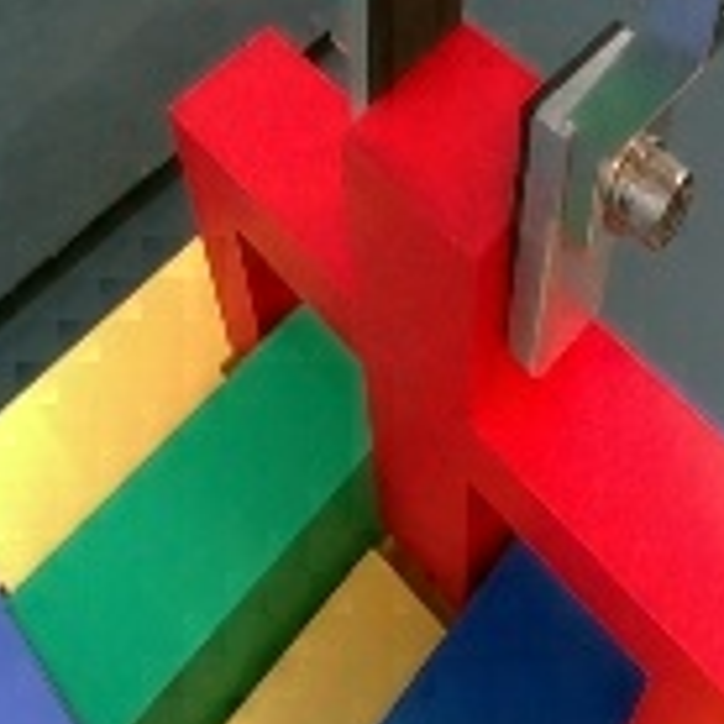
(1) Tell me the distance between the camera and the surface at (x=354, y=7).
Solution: 0.129 m
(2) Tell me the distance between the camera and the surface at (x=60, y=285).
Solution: 0.330 m
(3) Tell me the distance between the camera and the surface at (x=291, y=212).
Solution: 0.173 m
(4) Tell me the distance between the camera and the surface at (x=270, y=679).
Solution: 0.194 m
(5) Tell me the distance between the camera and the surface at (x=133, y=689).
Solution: 0.166 m
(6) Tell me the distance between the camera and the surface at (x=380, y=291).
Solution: 0.148 m
